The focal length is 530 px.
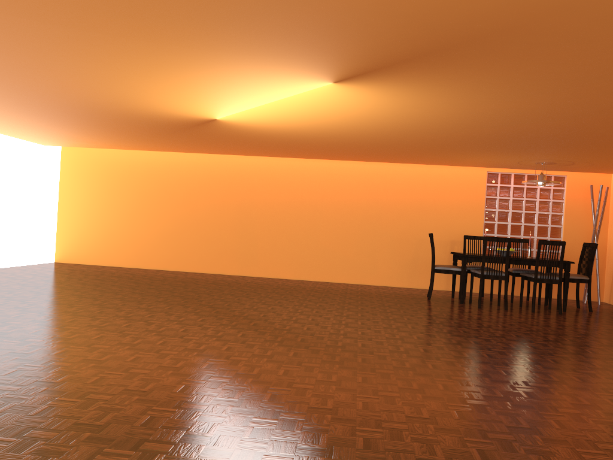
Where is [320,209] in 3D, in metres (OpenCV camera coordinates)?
(0.20, -0.30, 7.70)

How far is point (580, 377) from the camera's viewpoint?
3.14m

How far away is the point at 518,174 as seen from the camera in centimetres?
744

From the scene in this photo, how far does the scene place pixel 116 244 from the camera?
800cm

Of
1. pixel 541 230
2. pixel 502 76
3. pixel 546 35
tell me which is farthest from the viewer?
pixel 541 230

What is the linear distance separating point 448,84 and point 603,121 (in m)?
1.56

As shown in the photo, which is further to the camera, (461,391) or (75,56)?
(75,56)

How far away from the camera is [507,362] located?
339 centimetres

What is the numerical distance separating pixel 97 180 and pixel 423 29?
265 inches

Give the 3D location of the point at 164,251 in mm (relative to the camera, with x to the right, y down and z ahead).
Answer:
(-2125, 327, 7933)

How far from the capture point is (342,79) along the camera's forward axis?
10.8 ft

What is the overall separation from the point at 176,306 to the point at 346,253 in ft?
11.2

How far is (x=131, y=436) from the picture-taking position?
1.90 meters

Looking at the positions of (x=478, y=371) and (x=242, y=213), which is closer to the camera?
(x=478, y=371)

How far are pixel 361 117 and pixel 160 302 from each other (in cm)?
247

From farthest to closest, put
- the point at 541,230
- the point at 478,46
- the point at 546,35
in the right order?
the point at 541,230, the point at 478,46, the point at 546,35

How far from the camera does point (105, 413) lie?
2105mm

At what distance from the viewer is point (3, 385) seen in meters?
2.36

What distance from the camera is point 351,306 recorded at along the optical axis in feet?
17.7

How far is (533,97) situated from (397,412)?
2.28m

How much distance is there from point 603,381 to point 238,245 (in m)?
5.50

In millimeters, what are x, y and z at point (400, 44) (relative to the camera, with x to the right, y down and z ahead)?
(466, -915, 2622)
